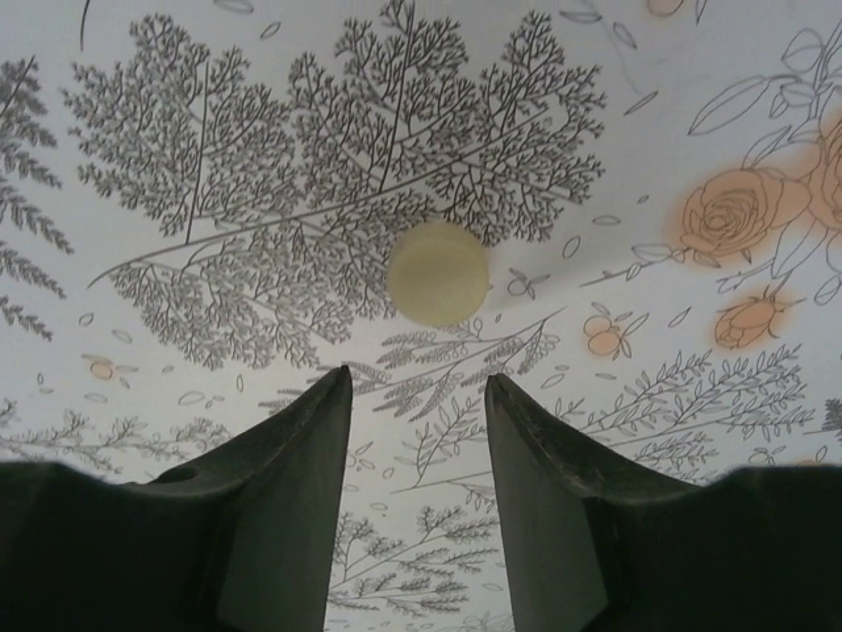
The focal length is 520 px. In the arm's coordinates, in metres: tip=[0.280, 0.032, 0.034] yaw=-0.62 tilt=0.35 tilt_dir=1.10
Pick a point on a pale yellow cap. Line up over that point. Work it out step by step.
Pale yellow cap: at (437, 273)
Going straight down, the gripper lands at: (422, 333)
Offset right in the image ≈ 0.005 m
Offset up in the image ≈ 0.028 m
Image right, in the arm's axes = (cos(yaw), sin(yaw)) = (cos(-0.62), sin(-0.62)) = (0.814, -0.581)
Image up, in the arm's axes = (-sin(yaw), cos(yaw)) = (0.581, 0.814)
Move = offset right × image right + offset up × image up = 0.005 × (0.814, -0.581) + 0.028 × (0.581, 0.814) = (0.020, 0.020) m
New position = tip + move = (0.280, 0.032) + (0.020, 0.020) = (0.300, 0.052) m
Length of the move = √(0.020² + 0.020²) = 0.028 m
Lined up before the move (within 0.02 m)? 0.028 ≥ 0.02, so no
